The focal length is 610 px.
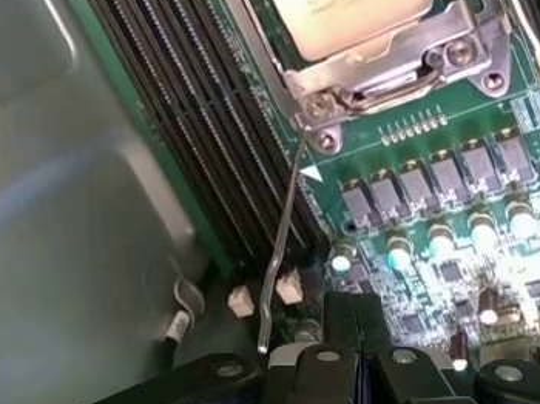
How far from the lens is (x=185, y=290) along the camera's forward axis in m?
0.223

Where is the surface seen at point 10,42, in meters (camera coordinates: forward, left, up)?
(0.184, 0.079, 0.048)

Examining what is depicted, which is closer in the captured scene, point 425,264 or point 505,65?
point 505,65

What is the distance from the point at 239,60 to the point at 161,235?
0.071 metres

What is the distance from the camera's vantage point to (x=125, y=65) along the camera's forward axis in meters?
0.208

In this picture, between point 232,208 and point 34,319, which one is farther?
point 232,208

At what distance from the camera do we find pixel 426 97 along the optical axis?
0.184 meters

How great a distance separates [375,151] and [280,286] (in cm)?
5.6

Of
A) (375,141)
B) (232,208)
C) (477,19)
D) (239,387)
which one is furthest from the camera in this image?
(232,208)

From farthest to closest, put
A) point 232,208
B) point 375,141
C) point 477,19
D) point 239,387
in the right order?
point 232,208 > point 375,141 > point 477,19 > point 239,387

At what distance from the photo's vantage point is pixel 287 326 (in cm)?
24.3

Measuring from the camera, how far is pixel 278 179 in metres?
0.210

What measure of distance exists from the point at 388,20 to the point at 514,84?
0.043 meters

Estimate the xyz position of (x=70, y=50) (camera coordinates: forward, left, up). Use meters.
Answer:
(0.205, 0.068, 0.052)

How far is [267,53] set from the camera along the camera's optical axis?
0.632ft

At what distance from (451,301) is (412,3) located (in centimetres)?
10.7

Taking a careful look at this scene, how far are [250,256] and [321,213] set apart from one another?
33 millimetres

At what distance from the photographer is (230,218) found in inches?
8.91

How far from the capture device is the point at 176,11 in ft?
0.634

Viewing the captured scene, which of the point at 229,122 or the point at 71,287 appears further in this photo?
the point at 229,122

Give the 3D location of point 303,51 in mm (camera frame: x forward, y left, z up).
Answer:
(181, -10, 46)

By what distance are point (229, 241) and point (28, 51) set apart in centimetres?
9.5

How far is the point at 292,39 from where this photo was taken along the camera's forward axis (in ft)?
0.609
